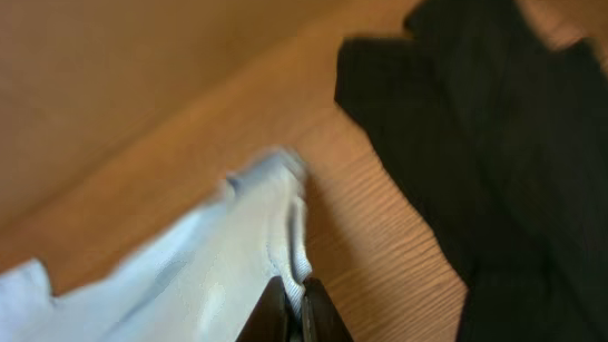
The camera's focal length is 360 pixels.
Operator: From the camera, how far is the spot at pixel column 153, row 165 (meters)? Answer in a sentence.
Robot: Looking through the camera, the spot at pixel column 153, row 165 is about 0.586m away.
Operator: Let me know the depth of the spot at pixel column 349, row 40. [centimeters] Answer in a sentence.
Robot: The spot at pixel column 349, row 40 lies at roughly 57.2cm from the camera.
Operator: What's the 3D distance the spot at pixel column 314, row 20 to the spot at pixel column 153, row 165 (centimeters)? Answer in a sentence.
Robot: Taking depth into account, the spot at pixel column 314, row 20 and the spot at pixel column 153, row 165 are 36.0cm apart.
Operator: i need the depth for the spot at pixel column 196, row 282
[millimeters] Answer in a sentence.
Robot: Relative to the camera, the spot at pixel column 196, row 282 sits at a depth of 491mm.
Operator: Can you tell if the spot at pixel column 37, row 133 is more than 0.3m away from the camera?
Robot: yes
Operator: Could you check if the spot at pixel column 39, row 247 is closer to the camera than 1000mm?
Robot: yes
